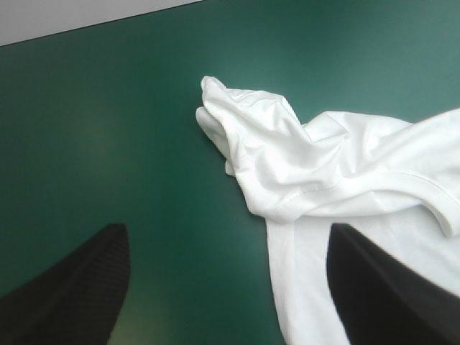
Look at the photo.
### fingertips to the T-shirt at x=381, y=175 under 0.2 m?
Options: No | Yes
No

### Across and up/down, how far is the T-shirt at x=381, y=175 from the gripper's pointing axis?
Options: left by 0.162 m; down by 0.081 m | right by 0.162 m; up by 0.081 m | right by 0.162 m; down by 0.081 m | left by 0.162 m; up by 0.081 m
right by 0.162 m; down by 0.081 m

